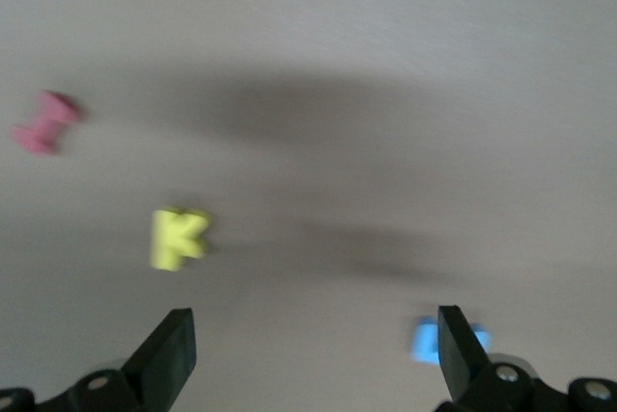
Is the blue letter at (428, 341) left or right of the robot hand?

right

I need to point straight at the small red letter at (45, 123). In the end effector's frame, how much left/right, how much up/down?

left 142 mm, up 74 mm

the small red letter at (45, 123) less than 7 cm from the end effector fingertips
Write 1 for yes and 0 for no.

0

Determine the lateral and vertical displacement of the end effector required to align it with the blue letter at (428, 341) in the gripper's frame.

right 58 mm, down 48 mm

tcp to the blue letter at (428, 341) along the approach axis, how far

roughly 60 mm

